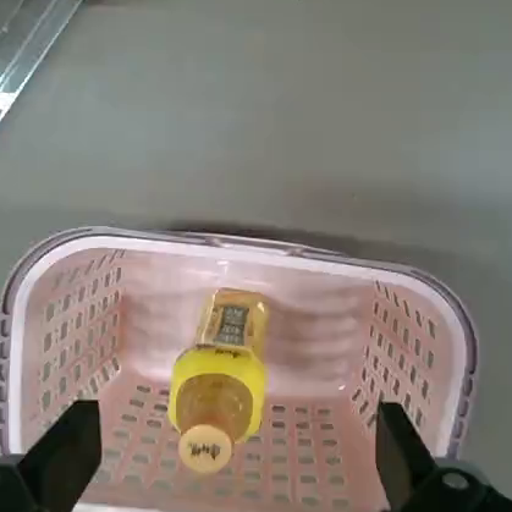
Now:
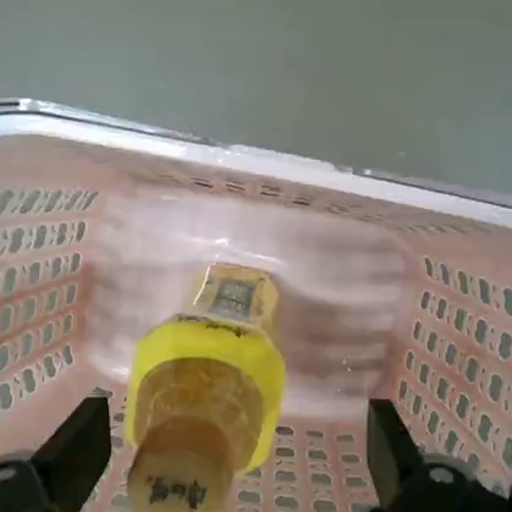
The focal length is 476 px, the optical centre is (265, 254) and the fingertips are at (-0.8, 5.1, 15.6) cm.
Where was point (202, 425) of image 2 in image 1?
[217, 414]
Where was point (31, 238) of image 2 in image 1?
[89, 289]
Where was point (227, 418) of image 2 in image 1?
[232, 409]
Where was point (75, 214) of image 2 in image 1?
[114, 264]
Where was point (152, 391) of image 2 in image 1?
[185, 395]
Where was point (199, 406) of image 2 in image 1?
[214, 403]
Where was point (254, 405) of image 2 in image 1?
[248, 400]
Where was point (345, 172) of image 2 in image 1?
[295, 257]
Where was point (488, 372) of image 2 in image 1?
[409, 363]
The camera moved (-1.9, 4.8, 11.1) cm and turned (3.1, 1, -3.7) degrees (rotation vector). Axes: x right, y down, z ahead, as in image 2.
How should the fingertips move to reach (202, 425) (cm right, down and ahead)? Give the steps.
Same point in image 1: (217, 414)
Lens distortion: small
Corrected for the turn = (217, 414) rotated by (-3.1, -1, 3.7) degrees = (196, 440)
Parallax in y = 440 − 425 = 15 px
Pixels from centre = 440 − 254 = 186 px
Depth = (focal length × move down − pixels from centre × move ahead) ÷ parallax = (476 × 4.8 − 186 × 11.1) ÷ 15 = (2284.8 − 2064.6) ÷ 15 = 220.2 ÷ 15 = 14.7 cm
Right of the camera = (x − centre x) × depth ÷ focal length = (202 − 265) × 14.7 ÷ 476 = -1.9 cm
Down from the camera = (y − centre y) × depth ÷ focal length = (425 − 254) × 14.7 ÷ 476 = 5.3 cm
Offset = (right, down, depth) − fingertips = (-1.9, 5.3, 14.7) − (-0.8, 5.1, 15.6) = (-1.1, 0.2, -0.9) cm
Between the fingers? yes
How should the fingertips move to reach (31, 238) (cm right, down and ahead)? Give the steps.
Same point in image 1: (89, 289)
Lens distortion: small
Corrected for the turn = (89, 289) rotated by (-3.1, -1, 3.7) degrees = (76, 303)
Parallax in y = 303 − 238 = 65 px
Pixels from centre = 303 − 254 = 49 px
Depth = (focal length × move down − pixels from centre × move ahead) ÷ parallax = (476 × 4.8 − 49 × 11.1) ÷ 65 = (2284.8 − 543.9) ÷ 65 = 1740.9 ÷ 65 = 26.8 cm
Right of the camera = (x − centre x) × depth ÷ focal length = (31 − 265) × 26.8 ÷ 476 = -13.2 cm
Down from the camera = (y − centre y) × depth ÷ focal length = (238 − 254) × 26.8 ÷ 476 = -0.9 cm
Offset = (right, down, depth) − fingertips = (-13.2, -0.9, 26.8) − (-0.8, 5.1, 15.6) = (-12.4, -6.0, 11.2) cm
Between the fingers? no
